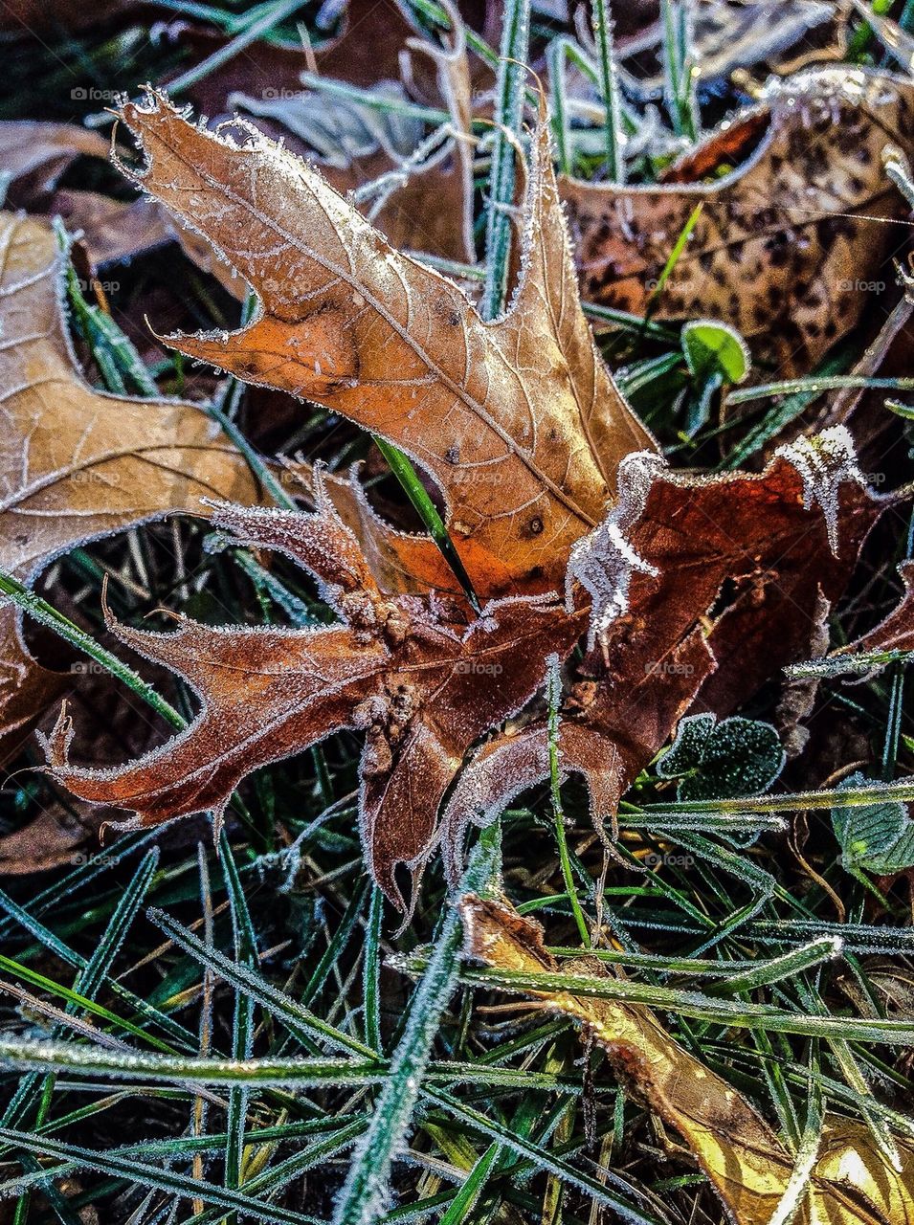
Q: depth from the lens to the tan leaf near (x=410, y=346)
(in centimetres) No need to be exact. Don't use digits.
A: fifteen centimetres
